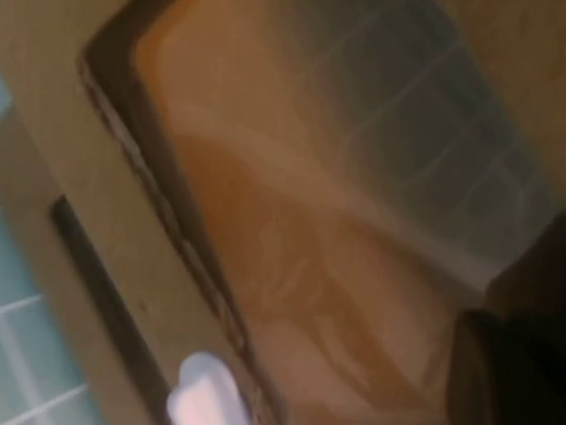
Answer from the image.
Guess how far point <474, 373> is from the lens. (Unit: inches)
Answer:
3.7 inches
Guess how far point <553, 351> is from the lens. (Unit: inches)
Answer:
4.0 inches
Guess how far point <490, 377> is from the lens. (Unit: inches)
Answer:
3.5 inches
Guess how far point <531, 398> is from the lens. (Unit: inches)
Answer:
3.3 inches
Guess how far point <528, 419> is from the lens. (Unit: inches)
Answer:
3.1 inches
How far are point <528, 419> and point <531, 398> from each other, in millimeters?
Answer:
6 millimeters
